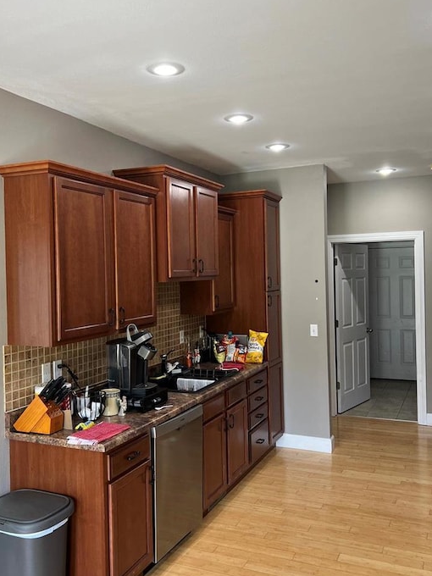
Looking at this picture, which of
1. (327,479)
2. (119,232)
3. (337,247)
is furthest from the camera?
(337,247)

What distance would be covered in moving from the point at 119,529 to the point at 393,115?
2925 mm

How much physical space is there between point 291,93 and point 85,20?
4.28 feet

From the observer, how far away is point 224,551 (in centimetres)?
330

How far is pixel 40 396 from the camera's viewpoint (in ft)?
9.00

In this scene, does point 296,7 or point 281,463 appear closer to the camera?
point 296,7

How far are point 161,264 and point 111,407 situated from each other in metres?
1.04

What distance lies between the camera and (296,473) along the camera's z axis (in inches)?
177

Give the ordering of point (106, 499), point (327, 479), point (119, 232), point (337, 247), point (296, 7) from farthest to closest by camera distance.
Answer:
1. point (337, 247)
2. point (327, 479)
3. point (119, 232)
4. point (106, 499)
5. point (296, 7)

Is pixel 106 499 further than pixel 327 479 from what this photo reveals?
No

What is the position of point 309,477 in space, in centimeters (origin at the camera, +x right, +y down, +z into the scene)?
(77, 156, 443)

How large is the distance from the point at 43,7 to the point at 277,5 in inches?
33.3

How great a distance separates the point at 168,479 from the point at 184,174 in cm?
205

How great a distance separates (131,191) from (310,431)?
302cm

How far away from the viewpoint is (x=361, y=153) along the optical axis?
14.8 ft

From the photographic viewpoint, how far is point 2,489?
2.75m

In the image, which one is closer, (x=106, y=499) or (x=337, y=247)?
(x=106, y=499)

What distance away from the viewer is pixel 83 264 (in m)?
2.85

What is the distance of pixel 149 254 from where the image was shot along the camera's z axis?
11.5 feet

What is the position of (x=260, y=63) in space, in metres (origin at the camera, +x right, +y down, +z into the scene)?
(0.21, -1.06, 2.48)

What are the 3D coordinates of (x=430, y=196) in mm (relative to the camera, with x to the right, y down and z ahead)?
(2297, -985, 5675)

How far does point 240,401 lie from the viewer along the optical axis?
4209mm

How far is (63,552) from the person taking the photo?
99.1 inches
